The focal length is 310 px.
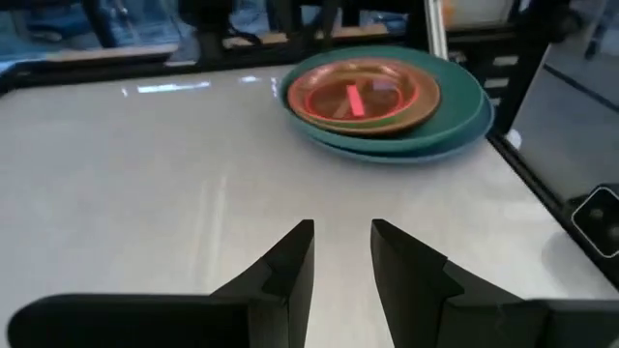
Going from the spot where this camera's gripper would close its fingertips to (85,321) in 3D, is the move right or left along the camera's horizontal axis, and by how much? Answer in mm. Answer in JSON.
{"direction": "left", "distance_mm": 36}

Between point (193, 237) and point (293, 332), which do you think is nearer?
point (293, 332)

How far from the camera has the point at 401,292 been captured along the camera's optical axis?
7.7 cm

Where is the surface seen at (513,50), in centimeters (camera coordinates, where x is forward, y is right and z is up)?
(56.7, 36.8, 23.2)

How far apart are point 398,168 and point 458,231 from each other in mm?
93

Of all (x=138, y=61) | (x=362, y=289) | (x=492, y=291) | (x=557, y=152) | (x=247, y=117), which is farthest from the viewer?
(x=557, y=152)

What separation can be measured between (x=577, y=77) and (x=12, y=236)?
288.9cm

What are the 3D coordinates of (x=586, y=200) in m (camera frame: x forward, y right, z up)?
(0.252, 0.223, -0.019)

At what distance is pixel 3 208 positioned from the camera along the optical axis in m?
0.326

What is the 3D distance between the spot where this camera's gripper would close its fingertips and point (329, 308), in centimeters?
14.7

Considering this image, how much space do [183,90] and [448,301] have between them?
1.726 ft

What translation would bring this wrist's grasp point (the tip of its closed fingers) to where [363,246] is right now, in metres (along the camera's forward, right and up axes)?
(0.162, 0.034, -0.041)

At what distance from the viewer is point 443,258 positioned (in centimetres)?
7.6

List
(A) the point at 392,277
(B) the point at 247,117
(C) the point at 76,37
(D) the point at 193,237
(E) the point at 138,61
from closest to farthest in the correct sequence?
(A) the point at 392,277, (D) the point at 193,237, (B) the point at 247,117, (E) the point at 138,61, (C) the point at 76,37

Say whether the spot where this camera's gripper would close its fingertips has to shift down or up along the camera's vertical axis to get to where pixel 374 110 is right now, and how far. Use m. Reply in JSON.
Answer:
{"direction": "up", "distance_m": 0.098}

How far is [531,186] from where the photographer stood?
1.026 feet

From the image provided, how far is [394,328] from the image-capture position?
0.274 ft

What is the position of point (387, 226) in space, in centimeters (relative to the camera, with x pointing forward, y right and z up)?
(9.9, 2.4, -1.6)

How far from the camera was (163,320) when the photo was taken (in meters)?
0.035

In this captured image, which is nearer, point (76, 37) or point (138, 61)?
point (138, 61)

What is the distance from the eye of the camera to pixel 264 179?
0.340 m

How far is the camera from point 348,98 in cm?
39.9

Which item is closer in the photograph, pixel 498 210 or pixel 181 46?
pixel 498 210

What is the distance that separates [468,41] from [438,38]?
10.5 centimetres

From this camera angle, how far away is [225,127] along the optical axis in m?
0.417

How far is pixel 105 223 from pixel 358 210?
24.7 cm

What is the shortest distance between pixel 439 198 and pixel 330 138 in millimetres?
126
